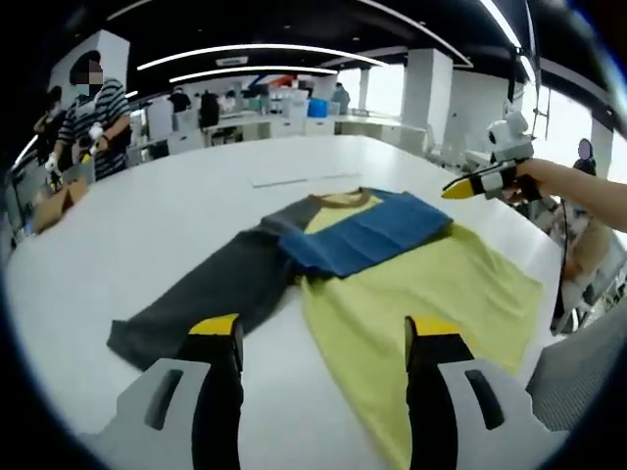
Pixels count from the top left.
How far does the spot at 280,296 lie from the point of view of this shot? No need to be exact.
about 0.22 m
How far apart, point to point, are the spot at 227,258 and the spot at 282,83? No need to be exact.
about 6.27 m
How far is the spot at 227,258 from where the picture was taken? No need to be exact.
about 0.25 m
